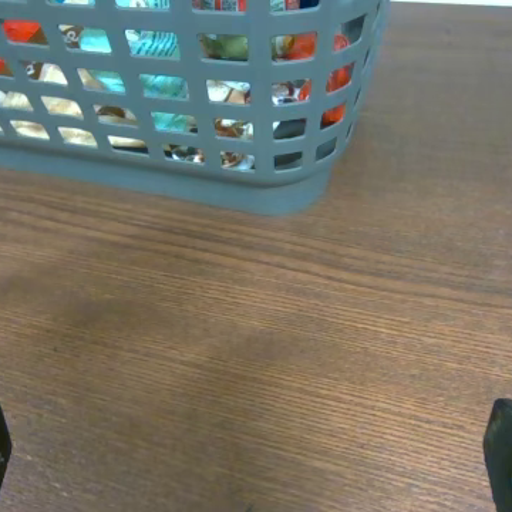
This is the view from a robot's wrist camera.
Input: How far off is the basket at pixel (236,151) from the hand's fingertips?
Output: ~0.192 metres
